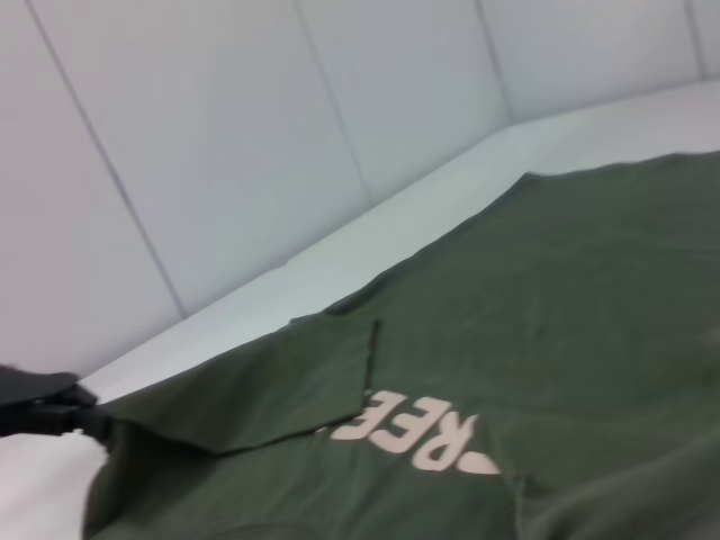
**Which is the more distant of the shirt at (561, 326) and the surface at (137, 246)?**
Of the shirt at (561, 326) and the surface at (137, 246), the one with the larger depth is the surface at (137, 246).

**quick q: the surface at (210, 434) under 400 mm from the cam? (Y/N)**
N

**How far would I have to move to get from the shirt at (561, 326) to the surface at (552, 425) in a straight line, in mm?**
The direct distance between the shirt at (561, 326) and the surface at (552, 425) works out to 125 mm.

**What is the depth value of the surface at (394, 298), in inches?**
The surface at (394, 298) is at a depth of 27.9 in.

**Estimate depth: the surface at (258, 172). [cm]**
The camera is separated from the surface at (258, 172) by 105.5 cm.

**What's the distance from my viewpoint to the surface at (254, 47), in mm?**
The range from the camera to the surface at (254, 47) is 1048 mm.

